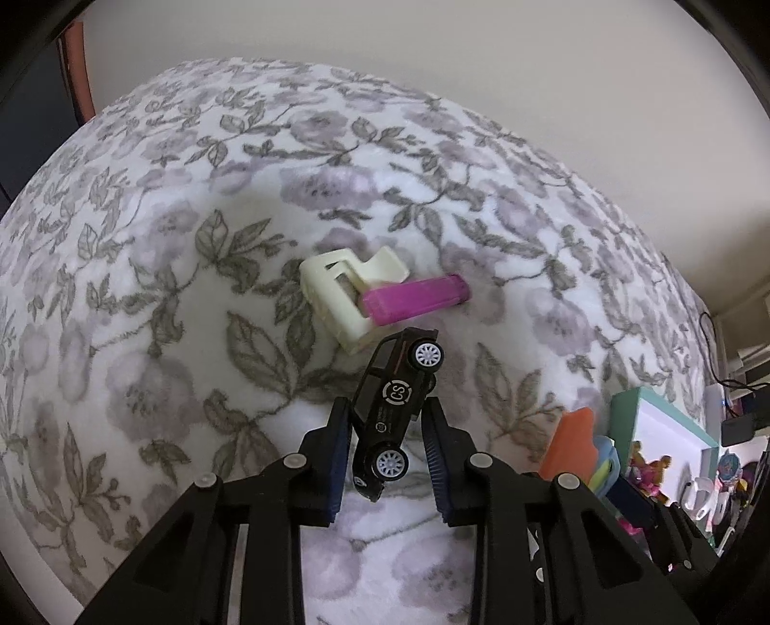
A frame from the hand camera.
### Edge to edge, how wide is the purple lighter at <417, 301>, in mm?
19 millimeters

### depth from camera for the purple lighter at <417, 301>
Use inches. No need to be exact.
6 inches

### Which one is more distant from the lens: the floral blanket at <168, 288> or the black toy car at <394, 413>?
the floral blanket

